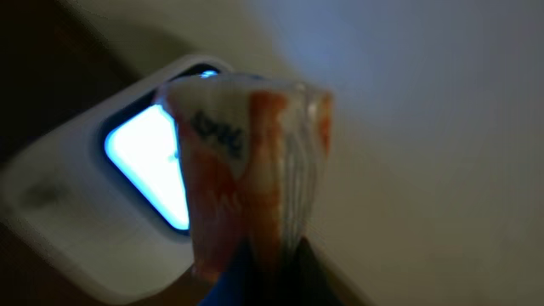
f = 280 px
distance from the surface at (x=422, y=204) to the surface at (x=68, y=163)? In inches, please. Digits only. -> 10.4
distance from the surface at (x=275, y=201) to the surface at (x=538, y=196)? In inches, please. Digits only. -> 9.6
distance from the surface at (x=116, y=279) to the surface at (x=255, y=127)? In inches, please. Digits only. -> 5.4
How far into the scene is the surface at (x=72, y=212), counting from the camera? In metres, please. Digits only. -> 0.129
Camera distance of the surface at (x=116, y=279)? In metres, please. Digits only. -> 0.156
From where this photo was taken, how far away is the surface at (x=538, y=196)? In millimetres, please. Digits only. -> 211
